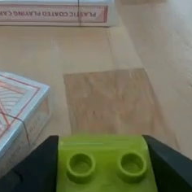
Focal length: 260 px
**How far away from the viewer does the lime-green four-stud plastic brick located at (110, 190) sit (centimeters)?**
Close to 7.9 centimeters.

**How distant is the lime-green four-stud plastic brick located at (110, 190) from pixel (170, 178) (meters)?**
About 0.018 meters apart.

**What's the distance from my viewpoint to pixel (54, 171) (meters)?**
About 0.081 meters from the camera.

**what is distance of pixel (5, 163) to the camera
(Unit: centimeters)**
About 9.5 centimeters from the camera.

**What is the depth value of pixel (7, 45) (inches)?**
It's roughly 6.4 inches from the lens.

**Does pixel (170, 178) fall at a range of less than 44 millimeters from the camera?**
No

